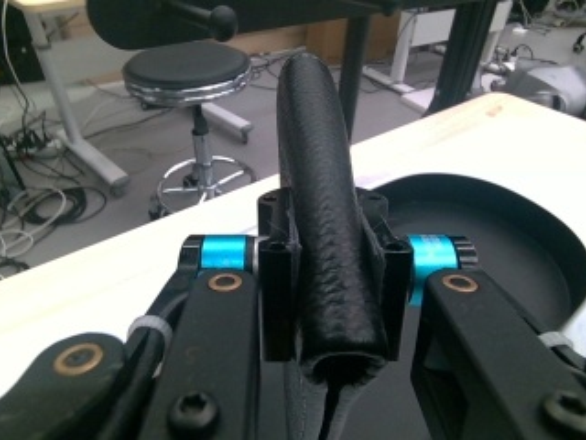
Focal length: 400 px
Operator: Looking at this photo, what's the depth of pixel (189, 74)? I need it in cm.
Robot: 90.6 cm
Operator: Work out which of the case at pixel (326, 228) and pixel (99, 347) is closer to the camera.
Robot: pixel (99, 347)
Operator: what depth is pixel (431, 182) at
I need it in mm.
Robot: 337 mm
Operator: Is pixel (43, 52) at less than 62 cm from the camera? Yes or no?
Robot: no
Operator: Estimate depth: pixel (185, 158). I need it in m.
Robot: 1.577 m
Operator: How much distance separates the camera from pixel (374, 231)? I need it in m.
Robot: 0.096 m
